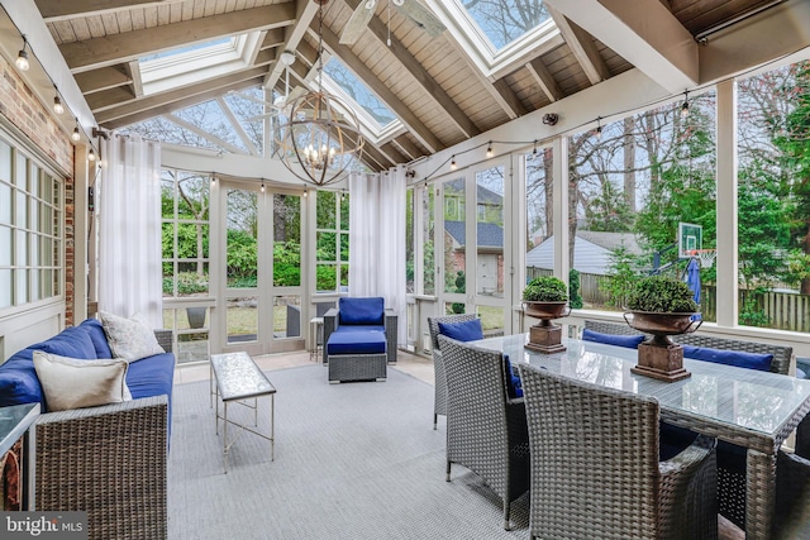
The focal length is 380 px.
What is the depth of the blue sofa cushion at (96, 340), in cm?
295.5
